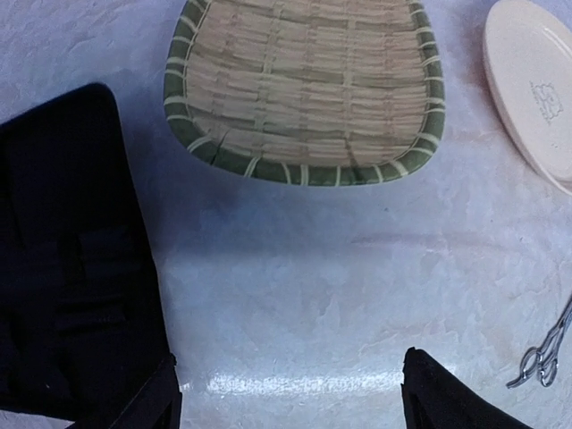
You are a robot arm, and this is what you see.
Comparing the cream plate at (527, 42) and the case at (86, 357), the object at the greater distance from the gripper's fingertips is the cream plate.
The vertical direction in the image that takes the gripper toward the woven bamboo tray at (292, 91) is up.
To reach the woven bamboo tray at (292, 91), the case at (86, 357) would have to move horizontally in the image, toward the right.
